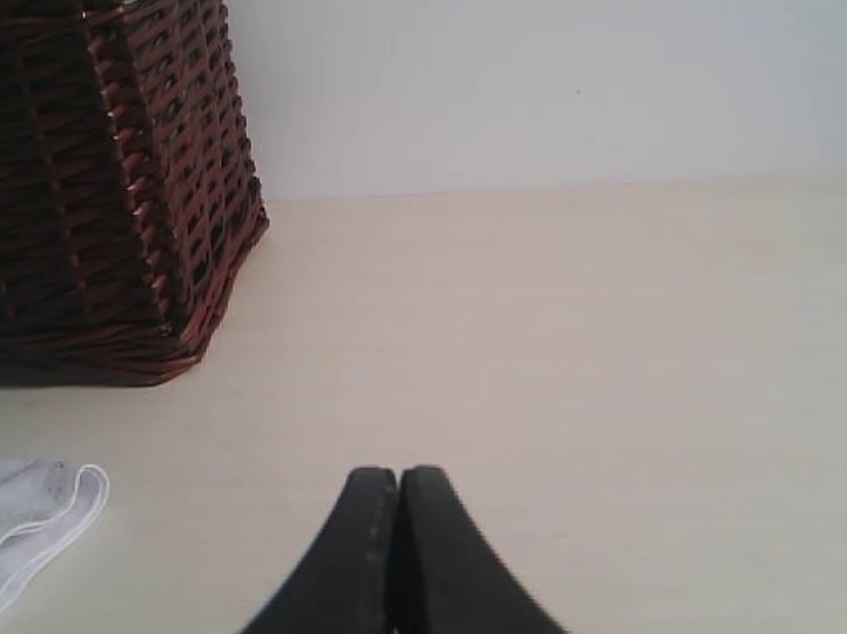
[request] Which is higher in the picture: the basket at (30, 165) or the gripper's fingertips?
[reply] the basket at (30, 165)
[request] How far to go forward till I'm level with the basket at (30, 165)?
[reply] about 0.318 meters
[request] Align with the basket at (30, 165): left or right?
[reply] left
